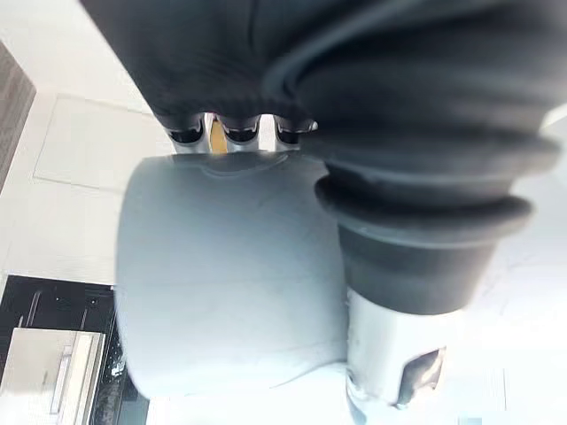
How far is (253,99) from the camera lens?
0.256ft

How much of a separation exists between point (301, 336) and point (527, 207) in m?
0.062

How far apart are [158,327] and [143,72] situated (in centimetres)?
7.0

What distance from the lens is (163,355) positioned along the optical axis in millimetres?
74

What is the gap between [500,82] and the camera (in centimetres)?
4.7

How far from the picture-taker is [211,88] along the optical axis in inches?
2.90

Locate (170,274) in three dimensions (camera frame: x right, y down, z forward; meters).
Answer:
(-0.034, 0.015, 0.076)

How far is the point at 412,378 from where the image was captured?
0.068 meters

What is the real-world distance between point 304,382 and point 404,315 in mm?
40

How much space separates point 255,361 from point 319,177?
5.7 centimetres

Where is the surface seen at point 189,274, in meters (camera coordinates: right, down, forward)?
(-0.029, 0.015, 0.076)

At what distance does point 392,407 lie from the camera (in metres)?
0.072

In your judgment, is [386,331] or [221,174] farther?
[221,174]

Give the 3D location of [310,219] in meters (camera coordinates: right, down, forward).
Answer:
(0.006, 0.000, 0.079)

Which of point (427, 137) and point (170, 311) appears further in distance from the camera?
point (170, 311)

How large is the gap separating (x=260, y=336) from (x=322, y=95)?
63mm

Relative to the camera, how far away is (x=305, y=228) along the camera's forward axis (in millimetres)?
78

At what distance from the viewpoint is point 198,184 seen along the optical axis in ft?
0.279

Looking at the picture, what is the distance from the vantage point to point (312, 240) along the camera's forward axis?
0.253 feet

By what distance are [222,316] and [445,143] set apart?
0.219 feet
